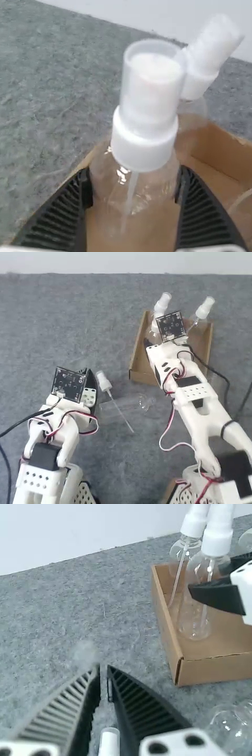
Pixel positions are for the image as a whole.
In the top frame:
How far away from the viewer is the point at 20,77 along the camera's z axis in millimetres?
289

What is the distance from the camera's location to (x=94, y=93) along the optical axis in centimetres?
28.1

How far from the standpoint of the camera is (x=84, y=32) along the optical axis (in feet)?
1.142

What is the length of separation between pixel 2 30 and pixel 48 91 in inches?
5.01

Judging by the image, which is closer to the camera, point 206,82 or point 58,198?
point 58,198

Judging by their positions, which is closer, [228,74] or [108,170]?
[108,170]

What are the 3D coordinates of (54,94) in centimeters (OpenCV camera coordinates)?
(-7.5, -3.3, 27.6)

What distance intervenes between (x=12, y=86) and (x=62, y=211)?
22.3 centimetres

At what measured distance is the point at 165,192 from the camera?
0.118 m

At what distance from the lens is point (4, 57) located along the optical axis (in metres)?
0.307

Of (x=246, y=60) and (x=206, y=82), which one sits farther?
(x=246, y=60)

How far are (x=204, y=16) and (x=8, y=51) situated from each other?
239mm

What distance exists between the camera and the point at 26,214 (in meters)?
0.200

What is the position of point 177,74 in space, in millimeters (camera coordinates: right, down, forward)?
(13, -13, 66)

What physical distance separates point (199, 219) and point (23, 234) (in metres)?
0.058

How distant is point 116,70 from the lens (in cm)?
30.6

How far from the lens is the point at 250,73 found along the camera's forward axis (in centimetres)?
32.0
